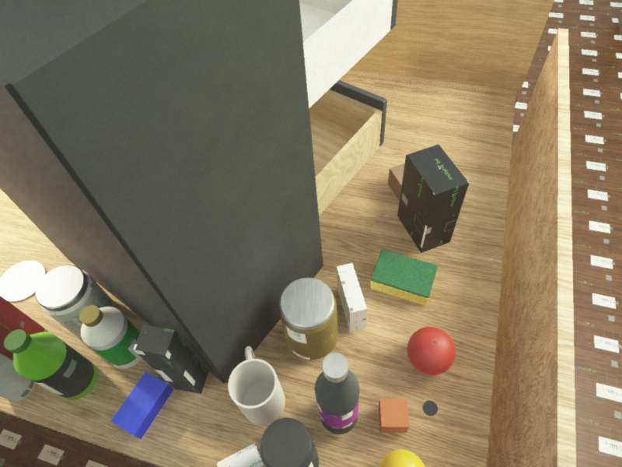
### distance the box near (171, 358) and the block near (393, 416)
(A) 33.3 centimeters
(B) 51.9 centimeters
(A)

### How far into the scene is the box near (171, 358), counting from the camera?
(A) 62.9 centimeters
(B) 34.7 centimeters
(A)

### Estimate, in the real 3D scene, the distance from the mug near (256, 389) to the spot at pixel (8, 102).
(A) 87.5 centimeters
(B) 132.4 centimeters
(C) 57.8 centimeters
(C)

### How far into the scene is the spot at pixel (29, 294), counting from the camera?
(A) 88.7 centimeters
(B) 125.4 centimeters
(A)

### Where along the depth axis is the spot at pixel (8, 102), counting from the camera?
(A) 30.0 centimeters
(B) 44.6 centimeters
(A)

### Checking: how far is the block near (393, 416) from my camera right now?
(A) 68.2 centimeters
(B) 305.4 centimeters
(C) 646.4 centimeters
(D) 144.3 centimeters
(A)

